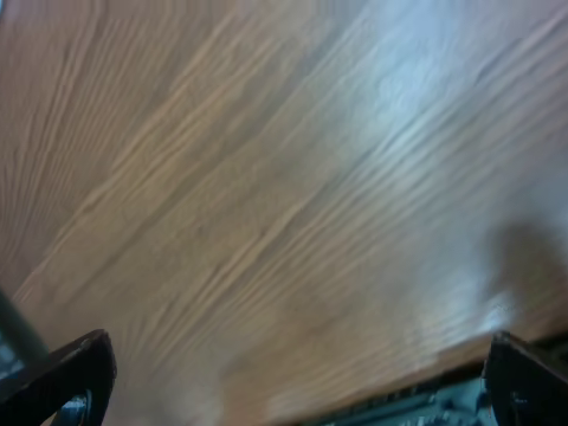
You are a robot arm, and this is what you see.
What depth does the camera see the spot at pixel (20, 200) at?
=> It's roughly 0.545 m from the lens.
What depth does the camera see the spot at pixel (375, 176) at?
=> It's roughly 0.310 m from the lens.
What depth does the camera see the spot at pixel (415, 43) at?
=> It's roughly 0.266 m from the lens.
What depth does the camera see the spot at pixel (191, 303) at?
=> It's roughly 0.458 m from the lens.
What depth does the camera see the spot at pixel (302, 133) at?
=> It's roughly 0.327 m from the lens.
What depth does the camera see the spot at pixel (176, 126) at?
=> It's roughly 0.383 m from the lens.
